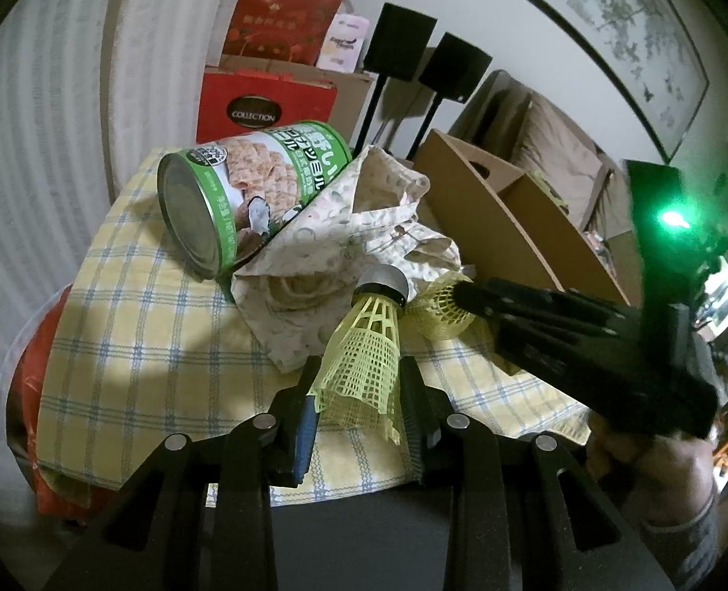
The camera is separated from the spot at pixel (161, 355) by 0.162 meters.
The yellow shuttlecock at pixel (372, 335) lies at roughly 0.115 meters from the camera.
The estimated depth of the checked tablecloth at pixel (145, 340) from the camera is 0.163 meters.
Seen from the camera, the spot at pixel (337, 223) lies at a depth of 0.211 meters.
